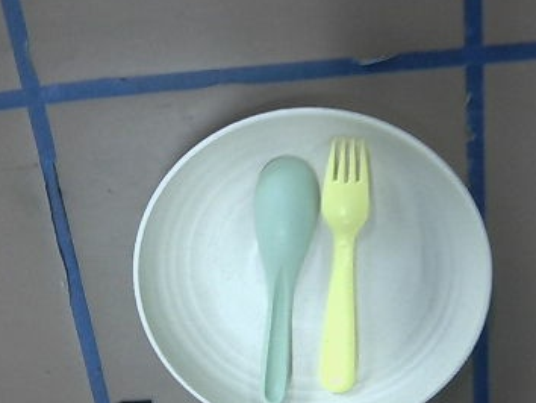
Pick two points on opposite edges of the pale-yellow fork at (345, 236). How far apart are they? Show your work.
Physical size ≈ 15.0 cm
Edge pixels: (344, 393), (346, 138)
Size in the image = √((346 - 344)² + (393 - 138)²) = 255 px
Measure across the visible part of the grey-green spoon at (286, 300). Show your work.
Physical size ≈ 14.5 cm
Edge pixels: (286, 156), (286, 396)
Size in the image = 396 - 156 = 240 px
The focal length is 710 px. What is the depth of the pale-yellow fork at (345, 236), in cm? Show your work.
Depth = focal length × physical size / size in the image = 710 × 15.0 / 255 = 41.8 cm
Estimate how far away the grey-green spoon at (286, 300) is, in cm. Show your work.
Depth = focal length × physical size / size in the image = 710 × 14.5 / 240 = 42.9 cm
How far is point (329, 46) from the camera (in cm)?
37.0
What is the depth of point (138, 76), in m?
0.37
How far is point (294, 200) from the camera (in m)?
0.39
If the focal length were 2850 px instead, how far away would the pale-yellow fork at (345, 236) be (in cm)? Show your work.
Depth = focal length × physical size / size in the image = 2850 × 15.0 / 255 = 167.6 cm
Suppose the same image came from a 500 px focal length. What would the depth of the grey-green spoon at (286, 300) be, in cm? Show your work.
Depth = focal length × physical size / size in the image = 500 × 14.5 / 240 = 30.2 cm
